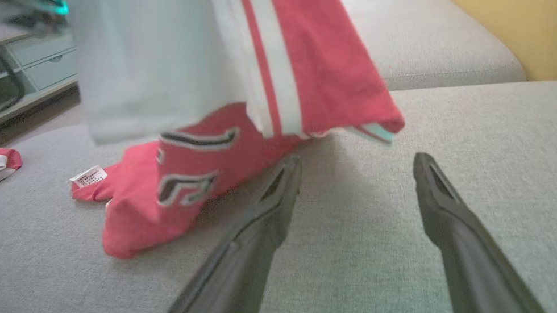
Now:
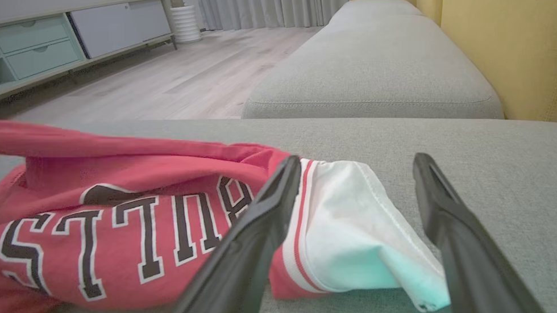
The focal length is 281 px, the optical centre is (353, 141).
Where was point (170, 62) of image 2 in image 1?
hidden
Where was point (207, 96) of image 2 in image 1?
hidden
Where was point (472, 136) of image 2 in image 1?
[503, 97]
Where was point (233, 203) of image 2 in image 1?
hidden
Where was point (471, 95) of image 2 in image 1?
[492, 61]
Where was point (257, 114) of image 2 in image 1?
hidden
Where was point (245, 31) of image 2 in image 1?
hidden
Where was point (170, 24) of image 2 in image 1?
hidden
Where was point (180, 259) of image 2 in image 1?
hidden
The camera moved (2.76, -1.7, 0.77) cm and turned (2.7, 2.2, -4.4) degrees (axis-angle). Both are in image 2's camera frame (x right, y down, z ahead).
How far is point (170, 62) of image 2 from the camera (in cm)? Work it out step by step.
Match in image 1: hidden, so can't triangulate
Depth ≈ 233.3 cm
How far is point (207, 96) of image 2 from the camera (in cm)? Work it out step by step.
Match in image 1: hidden, so can't triangulate
Depth ≈ 156.9 cm
